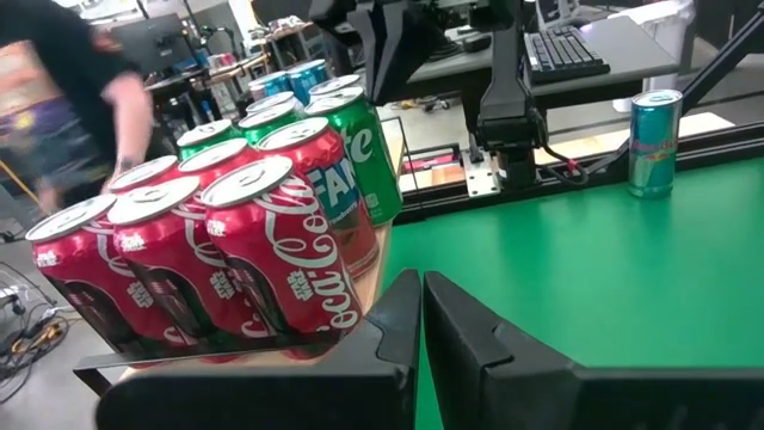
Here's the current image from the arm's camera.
Prompt: If the red Coca-Cola can at (162, 243) and the green Sprite can at (343, 106) were swept rightward together in the camera's view, which of the green Sprite can at (343, 106) or the red Coca-Cola can at (162, 243) would be at the back, liable to be bumped from behind?
A) the red Coca-Cola can B) the green Sprite can
Response: A) the red Coca-Cola can

Prompt: Does `assert z(the green Sprite can at (343, 106)) <= z(the red cola can at (269, 228))` pass, with z the distance along the camera's optical axis?
A) yes B) no
Response: B) no

Prompt: If the red Coca-Cola can at (162, 243) rolls and bumps the green Sprite can at (343, 106), does the green Sprite can at (343, 106) get pushed right or left as the camera sees it?
A) left B) right
Response: B) right

